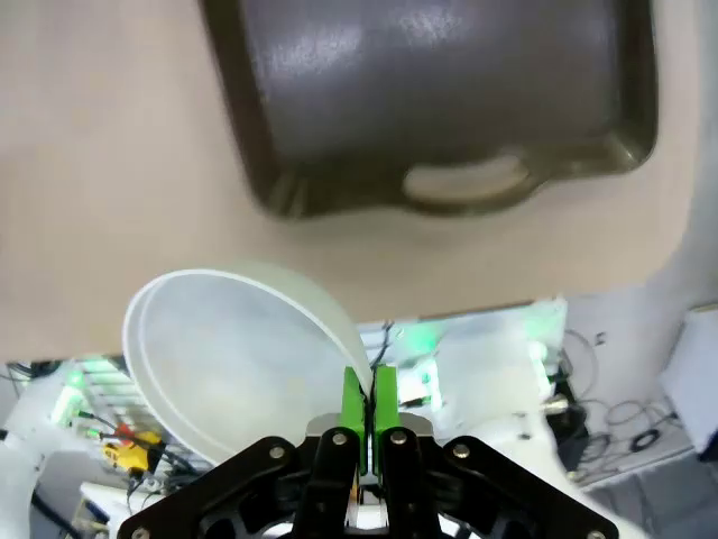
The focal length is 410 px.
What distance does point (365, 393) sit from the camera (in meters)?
0.131

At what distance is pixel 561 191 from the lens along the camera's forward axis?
11.01 inches

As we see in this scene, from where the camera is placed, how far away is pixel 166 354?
177 mm

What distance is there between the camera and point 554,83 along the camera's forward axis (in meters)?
0.235

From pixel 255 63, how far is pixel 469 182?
0.166 meters

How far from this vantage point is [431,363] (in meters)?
0.534

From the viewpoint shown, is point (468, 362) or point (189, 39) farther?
point (468, 362)

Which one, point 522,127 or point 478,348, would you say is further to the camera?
point 478,348

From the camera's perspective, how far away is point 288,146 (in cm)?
26.6

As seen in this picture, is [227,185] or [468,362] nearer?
[227,185]

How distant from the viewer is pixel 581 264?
31.4cm

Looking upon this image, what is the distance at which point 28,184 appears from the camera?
277 mm

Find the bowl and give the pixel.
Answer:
(236, 359)

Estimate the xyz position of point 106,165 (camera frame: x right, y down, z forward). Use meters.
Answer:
(-0.207, -0.090, 0.272)

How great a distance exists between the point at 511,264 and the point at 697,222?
4.898 feet

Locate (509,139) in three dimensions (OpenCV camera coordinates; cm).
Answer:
(10.0, -9.6, 25.8)

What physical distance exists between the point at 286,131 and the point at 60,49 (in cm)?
20.6

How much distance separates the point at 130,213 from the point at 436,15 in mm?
275
